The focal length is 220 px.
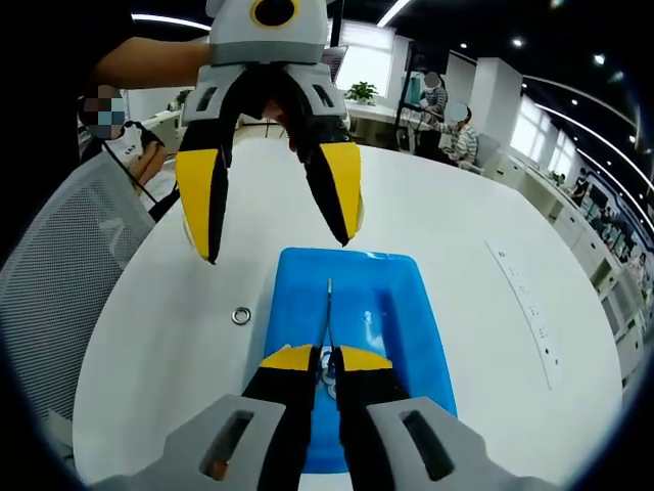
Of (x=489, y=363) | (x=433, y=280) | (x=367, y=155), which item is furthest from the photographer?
(x=367, y=155)

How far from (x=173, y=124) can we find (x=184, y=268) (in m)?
3.82

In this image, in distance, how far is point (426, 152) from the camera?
1.90 m

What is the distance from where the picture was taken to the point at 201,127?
0.08m

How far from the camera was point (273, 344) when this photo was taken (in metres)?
0.13

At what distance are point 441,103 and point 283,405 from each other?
2.23 m

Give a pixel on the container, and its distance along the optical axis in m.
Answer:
(409,327), 0.171 m

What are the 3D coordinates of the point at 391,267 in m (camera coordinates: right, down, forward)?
(0.060, 0.016, 0.198)

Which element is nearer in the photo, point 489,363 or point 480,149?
point 489,363

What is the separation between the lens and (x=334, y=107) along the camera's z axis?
10.5 centimetres

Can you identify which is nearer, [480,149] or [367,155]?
[367,155]

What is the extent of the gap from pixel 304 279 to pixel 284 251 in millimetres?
37

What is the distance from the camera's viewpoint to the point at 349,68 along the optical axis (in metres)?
2.85

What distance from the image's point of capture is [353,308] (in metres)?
0.21

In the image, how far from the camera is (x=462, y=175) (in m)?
0.61

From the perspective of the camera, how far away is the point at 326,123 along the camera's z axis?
0.335 feet

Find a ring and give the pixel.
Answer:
[242,316]

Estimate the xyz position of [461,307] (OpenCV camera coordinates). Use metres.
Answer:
(0.159, 0.069, 0.218)

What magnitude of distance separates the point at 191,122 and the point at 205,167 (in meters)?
0.04
